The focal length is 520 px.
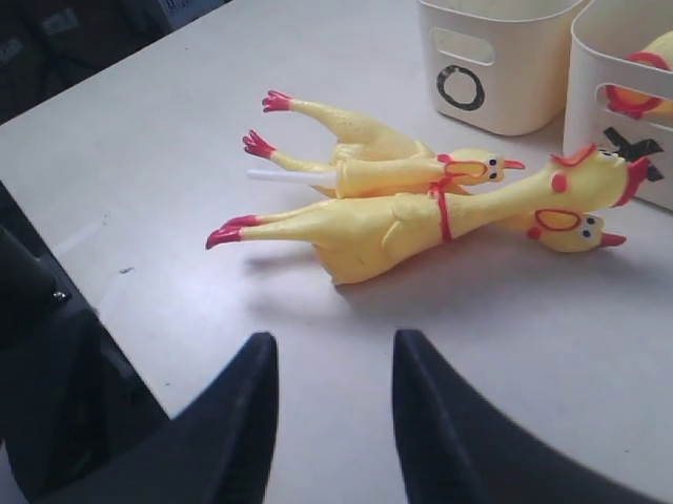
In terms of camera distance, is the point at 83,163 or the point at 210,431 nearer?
the point at 210,431

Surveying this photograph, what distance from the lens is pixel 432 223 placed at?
1.392ft

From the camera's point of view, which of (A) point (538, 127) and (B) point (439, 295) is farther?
(A) point (538, 127)

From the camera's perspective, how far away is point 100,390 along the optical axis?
53.3 centimetres

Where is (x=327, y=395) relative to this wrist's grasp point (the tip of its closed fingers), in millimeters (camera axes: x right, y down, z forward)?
(-6, 102, 299)

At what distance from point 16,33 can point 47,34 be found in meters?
0.09

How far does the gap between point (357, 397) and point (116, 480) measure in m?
0.37

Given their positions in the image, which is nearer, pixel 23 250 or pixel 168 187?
pixel 23 250

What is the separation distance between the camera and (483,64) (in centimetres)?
52.7

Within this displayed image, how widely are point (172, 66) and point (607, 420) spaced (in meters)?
0.79

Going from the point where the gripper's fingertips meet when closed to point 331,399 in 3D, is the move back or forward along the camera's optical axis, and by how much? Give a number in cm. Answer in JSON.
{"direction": "forward", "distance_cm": 29.5}

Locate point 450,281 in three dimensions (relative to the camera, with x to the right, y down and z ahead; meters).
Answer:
(0.105, 0.048, 0.470)

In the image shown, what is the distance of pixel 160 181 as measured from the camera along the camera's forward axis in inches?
25.85

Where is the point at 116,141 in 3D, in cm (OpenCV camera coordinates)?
(-31.1, -12.6, 74.0)

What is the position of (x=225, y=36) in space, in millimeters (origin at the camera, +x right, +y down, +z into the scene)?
(-190, -337, 906)

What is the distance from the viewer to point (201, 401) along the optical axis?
0.281 ft

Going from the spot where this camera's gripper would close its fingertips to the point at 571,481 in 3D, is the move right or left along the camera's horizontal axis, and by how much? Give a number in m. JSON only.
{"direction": "right", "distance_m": 0.029}

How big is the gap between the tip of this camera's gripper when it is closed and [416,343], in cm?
2.3

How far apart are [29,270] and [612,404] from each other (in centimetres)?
51.8

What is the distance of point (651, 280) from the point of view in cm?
43.3

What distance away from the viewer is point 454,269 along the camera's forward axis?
47.8cm

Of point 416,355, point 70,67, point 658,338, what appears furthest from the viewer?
point 70,67

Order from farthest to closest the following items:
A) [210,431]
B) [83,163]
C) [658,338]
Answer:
[83,163] → [658,338] → [210,431]

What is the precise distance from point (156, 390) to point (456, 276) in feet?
0.93

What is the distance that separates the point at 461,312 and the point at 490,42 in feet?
0.85

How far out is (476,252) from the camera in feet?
1.59

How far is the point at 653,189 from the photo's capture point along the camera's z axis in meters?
0.47
